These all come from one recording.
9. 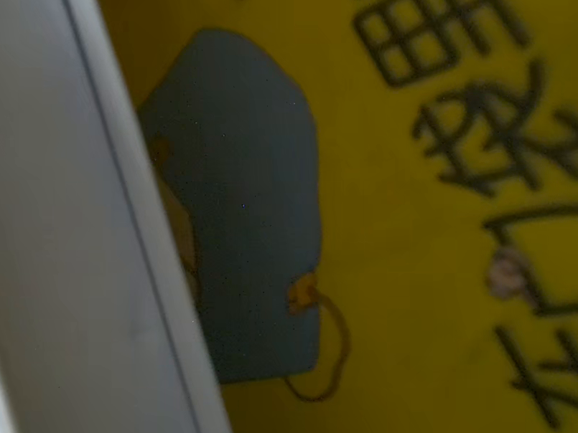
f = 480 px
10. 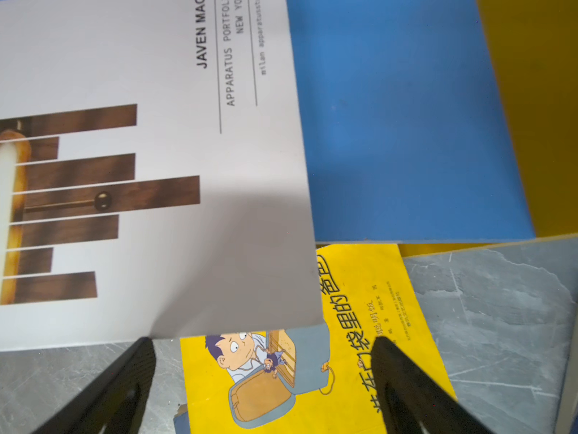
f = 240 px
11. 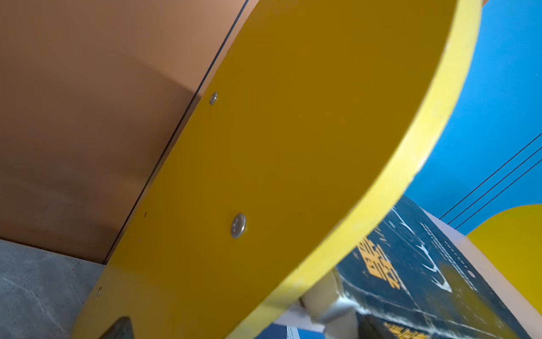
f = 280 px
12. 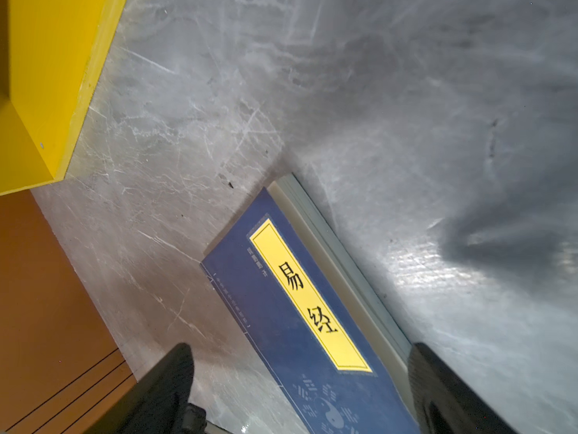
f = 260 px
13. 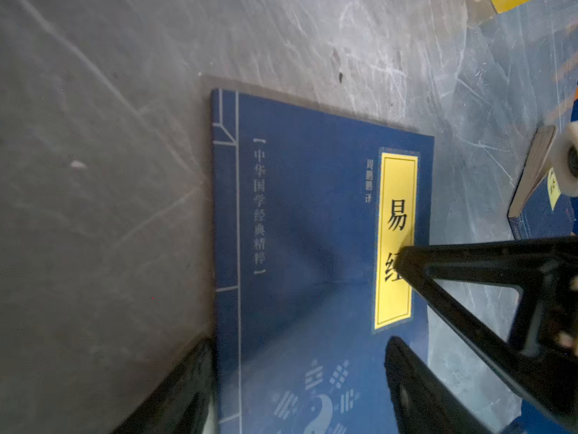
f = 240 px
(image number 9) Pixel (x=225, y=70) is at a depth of 0.092 m.
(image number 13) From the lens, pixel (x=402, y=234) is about 0.139 m away.
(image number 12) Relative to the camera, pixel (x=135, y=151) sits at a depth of 0.240 m.
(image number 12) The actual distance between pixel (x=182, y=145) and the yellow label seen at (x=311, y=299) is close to 0.138 m.
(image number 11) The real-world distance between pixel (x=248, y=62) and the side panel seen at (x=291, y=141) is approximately 0.095 m.
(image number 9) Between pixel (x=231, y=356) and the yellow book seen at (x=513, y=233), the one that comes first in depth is the yellow book seen at (x=513, y=233).
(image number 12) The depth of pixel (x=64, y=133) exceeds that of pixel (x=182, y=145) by 0.106 m.
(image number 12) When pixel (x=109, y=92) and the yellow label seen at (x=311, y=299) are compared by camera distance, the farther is pixel (x=109, y=92).
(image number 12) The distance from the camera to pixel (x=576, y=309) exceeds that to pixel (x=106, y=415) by 0.023 m.
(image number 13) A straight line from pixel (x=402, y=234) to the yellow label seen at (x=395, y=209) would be 0.015 m long.
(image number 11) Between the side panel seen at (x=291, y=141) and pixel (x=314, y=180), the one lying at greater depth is the side panel seen at (x=291, y=141).
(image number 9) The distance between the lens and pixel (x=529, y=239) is 0.069 m.
